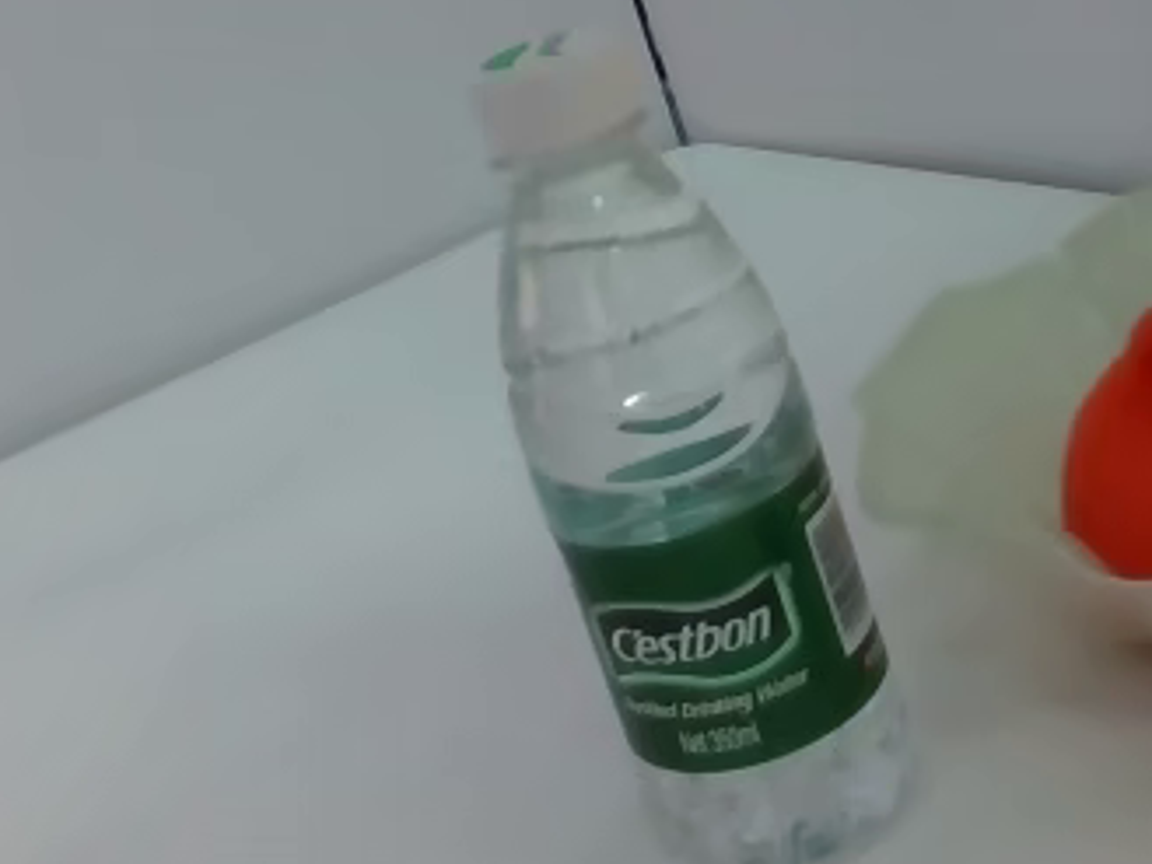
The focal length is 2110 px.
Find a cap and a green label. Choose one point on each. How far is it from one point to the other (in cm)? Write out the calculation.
Cap: pixel (572, 89), depth ≈ 41.5 cm
Green label: pixel (737, 631), depth ≈ 42.7 cm
Offset across the image ≈ 11.4 cm
Depth offset = 42.7 - 41.5 = 1.2 cm
Total distance = √(offset across the image² + depth offset²) = √(11.4² + 1.2²) = 11.5 cm
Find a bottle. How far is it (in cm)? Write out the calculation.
Pixel: (667, 425)
Opposite edges: (542, 42), (805, 861)
Span in pixels = √((805 - 542)² + (861 - 42)²) = 860 px
True span ≈ 17.9 cm
Distance from the camera = focal length × true span / span in pixels = 2110 × 17.9 / 860 = 43.9 cm
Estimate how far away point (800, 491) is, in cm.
43.2
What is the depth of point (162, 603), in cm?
69.9
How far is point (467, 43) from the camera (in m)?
1.007
